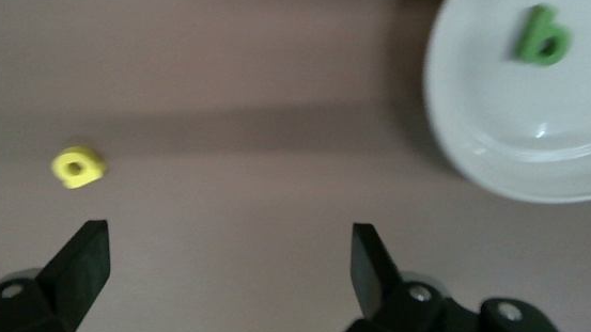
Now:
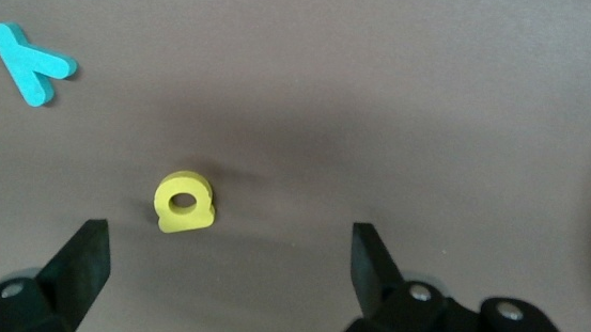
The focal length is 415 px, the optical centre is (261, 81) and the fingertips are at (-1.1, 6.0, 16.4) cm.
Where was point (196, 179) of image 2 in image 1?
[78, 152]
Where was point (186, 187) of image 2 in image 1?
[75, 158]
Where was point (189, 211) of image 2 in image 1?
[82, 172]
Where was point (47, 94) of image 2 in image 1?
out of view
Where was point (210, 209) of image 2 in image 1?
[98, 167]
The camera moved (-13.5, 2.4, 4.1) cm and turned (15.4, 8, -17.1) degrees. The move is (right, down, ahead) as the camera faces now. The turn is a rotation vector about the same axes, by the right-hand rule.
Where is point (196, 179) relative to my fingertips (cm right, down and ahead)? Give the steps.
In image 1: (78, 152)
Lens distortion: small
Corrected for the turn = (78, 152) rotated by (-15.4, -8, 17.1) degrees = (-46, 207)
Disparity in x = -46 - 196 = -242 px
Pixels from centre = -46 - 261 = -307 px
Depth = (focal length · move right - pixels from centre · move ahead) / disparity = (415 · (-13.5) - (-307) · 4.1) / (-242) = (-5602.5 - (-1258.7)) / (-242) = -4343.8 / (-242) = 17.9 cm
Right of the camera = (x - centre x) · depth / focal length = (196 - 261) · 17.9 / 415 = -2.8 cm
Down from the camera = (y - centre y) · depth / focal length = (179 - 81) · 17.9 / 415 = 4.2 cm
Offset = (right, down, depth) - fingertips = (-2.8, 4.2, 17.9) - (-1.1, 6.0, 16.4) = (-1.7, -1.8, 1.5) cm
If I closed now, would that point be between the fingertips? no
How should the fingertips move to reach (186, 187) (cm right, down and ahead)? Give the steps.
In image 1: (75, 158)
Lens distortion: small
Corrected for the turn = (75, 158) rotated by (-15.4, -8, 17.1) degrees = (-53, 213)
Disparity in x = -53 - 186 = -239 px
Pixels from centre = -53 - 261 = -314 px
Depth = (focal length · move right - pixels from centre · move ahead) / disparity = (415 · (-13.5) - (-314) · 4.1) / (-239) = (-5602.5 - (-1287.4)) / (-239) = -4315.1 / (-239) = 18.1 cm
Right of the camera = (x - centre x) · depth / focal length = (186 - 261) · 18.1 / 415 = -3.3 cm
Down from the camera = (y - centre y) · depth / focal length = (187 - 81) · 18.1 / 415 = 4.6 cm
Offset = (right, down, depth) - fingertips = (-3.3, 4.6, 18.1) - (-1.1, 6.0, 16.4) = (-2.2, -1.4, 1.7) cm
If I closed now, would that point be between the fingertips? no
